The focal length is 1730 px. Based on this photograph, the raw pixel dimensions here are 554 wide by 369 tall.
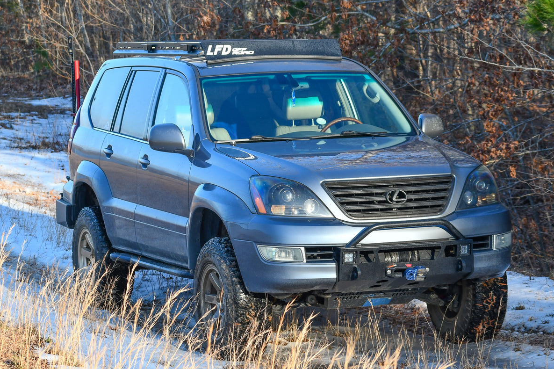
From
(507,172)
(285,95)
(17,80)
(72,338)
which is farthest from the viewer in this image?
(17,80)

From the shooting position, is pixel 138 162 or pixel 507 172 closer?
pixel 138 162

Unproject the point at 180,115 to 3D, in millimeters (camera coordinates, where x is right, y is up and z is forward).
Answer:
(-752, 537, 13517)

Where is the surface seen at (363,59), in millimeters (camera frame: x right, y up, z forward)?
(1417, 2063, 28478)

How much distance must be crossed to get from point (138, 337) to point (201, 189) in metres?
1.45

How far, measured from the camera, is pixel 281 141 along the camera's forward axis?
41.2 feet

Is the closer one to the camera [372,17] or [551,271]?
[551,271]

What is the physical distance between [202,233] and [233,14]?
22246mm

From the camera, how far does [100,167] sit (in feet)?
51.6

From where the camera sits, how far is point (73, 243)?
54.4 feet

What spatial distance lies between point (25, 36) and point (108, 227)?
53.5 metres

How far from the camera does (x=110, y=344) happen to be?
1211 cm

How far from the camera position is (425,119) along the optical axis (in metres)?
13.4

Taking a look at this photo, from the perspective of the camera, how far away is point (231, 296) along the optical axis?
1131 cm

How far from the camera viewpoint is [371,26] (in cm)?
2783

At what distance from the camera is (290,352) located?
1238 cm

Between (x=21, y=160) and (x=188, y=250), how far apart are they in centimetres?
2327

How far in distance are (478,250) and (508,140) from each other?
12636 millimetres

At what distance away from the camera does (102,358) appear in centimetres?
1002

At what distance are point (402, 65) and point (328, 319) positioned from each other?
58.8 feet

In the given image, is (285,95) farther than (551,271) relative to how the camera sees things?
No

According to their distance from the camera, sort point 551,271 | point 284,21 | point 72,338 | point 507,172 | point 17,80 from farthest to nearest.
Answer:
point 17,80 → point 284,21 → point 507,172 → point 551,271 → point 72,338

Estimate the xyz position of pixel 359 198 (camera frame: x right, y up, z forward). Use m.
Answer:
(0.52, -0.09, 10.92)
